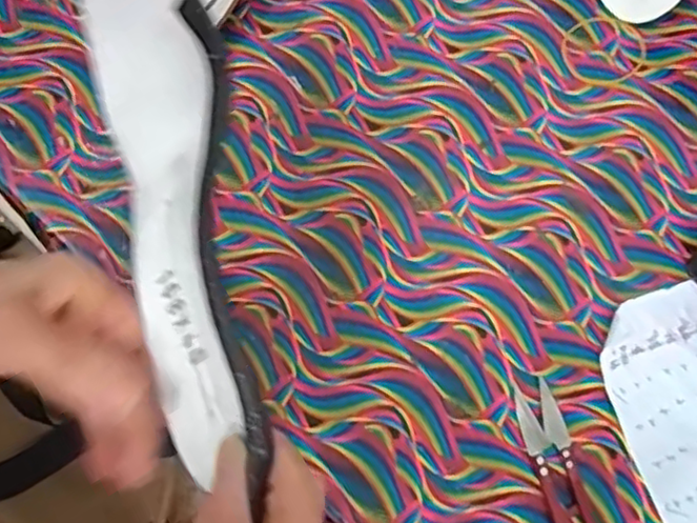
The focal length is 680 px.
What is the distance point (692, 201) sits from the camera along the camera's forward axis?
0.467 metres

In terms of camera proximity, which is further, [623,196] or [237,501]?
[623,196]

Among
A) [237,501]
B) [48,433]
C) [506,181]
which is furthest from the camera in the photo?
[48,433]

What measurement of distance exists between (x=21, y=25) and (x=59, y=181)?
118 mm

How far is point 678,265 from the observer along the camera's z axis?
0.453 meters

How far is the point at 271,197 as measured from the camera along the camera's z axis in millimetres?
434

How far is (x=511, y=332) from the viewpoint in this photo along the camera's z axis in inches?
17.06

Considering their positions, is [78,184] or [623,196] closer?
[78,184]

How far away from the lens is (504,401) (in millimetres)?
424

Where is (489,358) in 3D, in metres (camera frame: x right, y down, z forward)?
(0.084, 0.058, 0.429)

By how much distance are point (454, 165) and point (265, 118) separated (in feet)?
0.422

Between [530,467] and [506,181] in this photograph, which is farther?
[506,181]

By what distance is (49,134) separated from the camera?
42.7 cm

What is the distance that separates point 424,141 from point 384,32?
0.085 m

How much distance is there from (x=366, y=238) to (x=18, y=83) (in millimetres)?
253

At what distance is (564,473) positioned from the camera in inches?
16.34

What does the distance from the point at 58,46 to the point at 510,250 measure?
0.328 meters

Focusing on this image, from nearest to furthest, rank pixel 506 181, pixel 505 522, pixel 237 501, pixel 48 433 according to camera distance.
pixel 237 501
pixel 505 522
pixel 506 181
pixel 48 433

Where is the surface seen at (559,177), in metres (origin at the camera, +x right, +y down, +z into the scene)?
(0.137, -0.056, 0.459)

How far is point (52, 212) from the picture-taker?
16.26 inches

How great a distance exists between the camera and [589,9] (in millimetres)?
492

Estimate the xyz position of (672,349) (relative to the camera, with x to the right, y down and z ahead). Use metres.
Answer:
(0.195, 0.052, 0.437)

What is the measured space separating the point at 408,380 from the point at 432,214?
0.347ft
